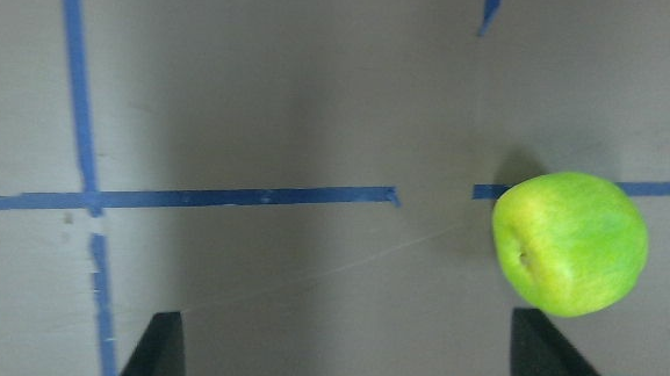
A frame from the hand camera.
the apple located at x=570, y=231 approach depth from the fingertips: 0.14 m
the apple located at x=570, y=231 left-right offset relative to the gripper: Right: 0.14 m
